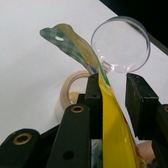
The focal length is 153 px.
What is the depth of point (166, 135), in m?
0.065
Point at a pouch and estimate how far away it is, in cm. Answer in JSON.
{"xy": [110, 119], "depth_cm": 7.7}
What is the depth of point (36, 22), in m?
0.350
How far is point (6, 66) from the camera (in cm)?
28.4
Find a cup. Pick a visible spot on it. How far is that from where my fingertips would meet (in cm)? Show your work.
Where the fingertips would meet: at (113, 86), depth ≈ 11.2 cm
Cup: at (120, 43), depth ≈ 20.3 cm
Forward = object depth − fingertip depth = 20.3 − 11.2 = 9.1 cm
Right of the fingertips ≈ 1.8 cm
Down from the fingertips ≈ -5.6 cm
Total distance = √(forward² + right² + down²) = √(9.1² + 1.8² + (-5.6)²) = 10.8 cm
